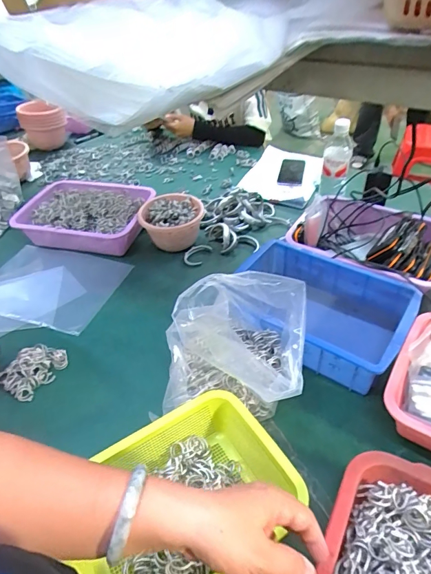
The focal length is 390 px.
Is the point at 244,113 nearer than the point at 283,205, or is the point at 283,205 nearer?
the point at 283,205

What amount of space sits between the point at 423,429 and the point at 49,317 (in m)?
0.661

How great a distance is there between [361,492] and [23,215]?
89.6 centimetres

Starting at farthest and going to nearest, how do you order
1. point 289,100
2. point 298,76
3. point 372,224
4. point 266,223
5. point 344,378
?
point 289,100
point 266,223
point 372,224
point 344,378
point 298,76

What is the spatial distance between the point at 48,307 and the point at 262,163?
747 mm

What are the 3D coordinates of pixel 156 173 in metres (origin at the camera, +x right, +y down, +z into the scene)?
(-0.182, -0.350, 1.191)

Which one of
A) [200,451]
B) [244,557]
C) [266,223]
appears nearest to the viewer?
[244,557]

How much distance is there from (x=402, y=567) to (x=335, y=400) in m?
0.248

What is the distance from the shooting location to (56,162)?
1.277 meters

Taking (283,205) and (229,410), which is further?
(283,205)

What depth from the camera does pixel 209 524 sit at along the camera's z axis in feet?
0.892

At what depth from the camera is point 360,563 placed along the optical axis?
36.8 cm

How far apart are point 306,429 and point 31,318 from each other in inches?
22.01

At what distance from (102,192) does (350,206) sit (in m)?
0.596

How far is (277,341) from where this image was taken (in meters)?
0.609

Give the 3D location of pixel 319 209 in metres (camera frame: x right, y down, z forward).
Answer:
(0.216, -0.161, 0.799)

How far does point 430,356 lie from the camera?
0.553 meters

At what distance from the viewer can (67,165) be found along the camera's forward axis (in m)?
1.270

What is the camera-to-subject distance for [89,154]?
1.309 m

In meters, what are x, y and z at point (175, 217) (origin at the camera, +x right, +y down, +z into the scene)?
(-0.091, -0.156, 0.870)

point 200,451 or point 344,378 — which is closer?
point 200,451

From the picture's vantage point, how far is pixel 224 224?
2.916ft

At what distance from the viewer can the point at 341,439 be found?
538 millimetres
